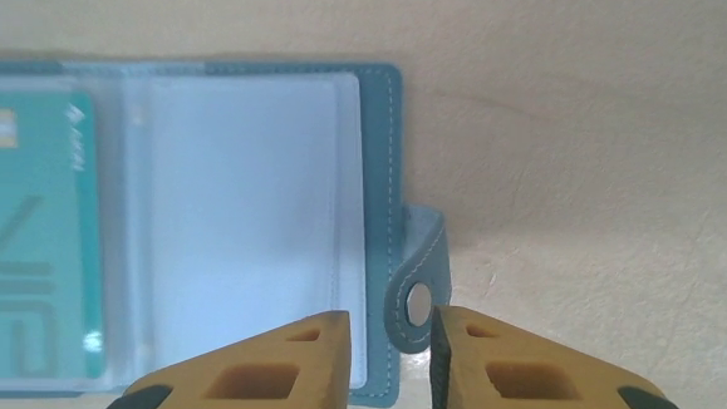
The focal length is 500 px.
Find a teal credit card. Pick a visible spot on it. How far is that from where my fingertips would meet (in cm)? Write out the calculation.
Where the fingertips would meet: pixel (394, 332), depth ≈ 9.4 cm
Teal credit card: pixel (37, 232), depth ≈ 14.7 cm
Ahead = object depth - fingertip depth = 14.7 - 9.4 = 5.3 cm
Right of the fingertips ≈ -10.7 cm
Down from the fingertips ≈ -1.0 cm
Total distance = √(ahead² + right² + down²) = √(5.3² + (-10.7)² + (-1.0)²) = 12.0 cm
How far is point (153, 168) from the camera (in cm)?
14.5
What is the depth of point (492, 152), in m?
0.151
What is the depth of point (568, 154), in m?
0.151
